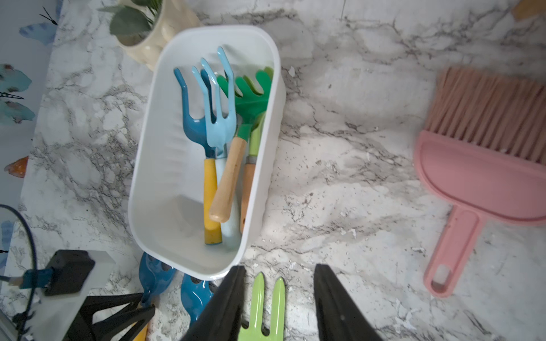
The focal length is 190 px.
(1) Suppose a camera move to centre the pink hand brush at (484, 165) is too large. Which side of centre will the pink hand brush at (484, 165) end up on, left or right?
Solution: left
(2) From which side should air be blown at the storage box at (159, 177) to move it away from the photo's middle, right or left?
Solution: right
